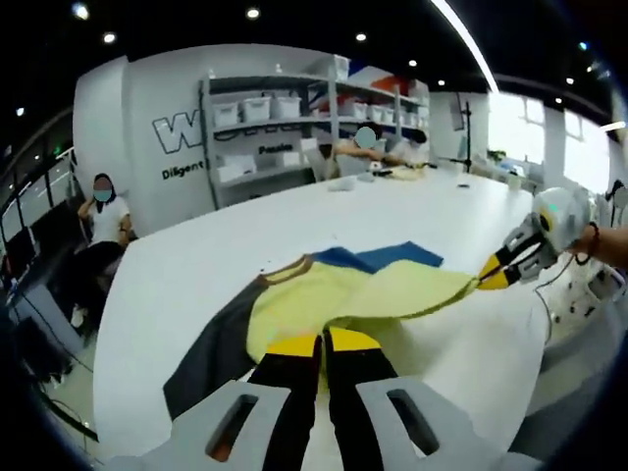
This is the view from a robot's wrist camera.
Query: Tell me which of the surface at (322, 145) and the surface at (313, 309) is more distant from the lens.
Result: surface at (322, 145)
Query: Looking at this photo, what's the depth of the surface at (207, 285)? [centimetres]
Result: 42.3
Query: Depth of the surface at (412, 287) from the viewer? [centimetres]
Result: 22.0
Query: is the surface at (176, 374) nearer to camera compared to the surface at (200, 210)
Result: Yep.
Query: How distant is the surface at (176, 374) from the surface at (322, 145)? [centimetres]
Result: 324.4
Query: is the surface at (409, 331) closer than 10 cm to the camera
Result: Nope.
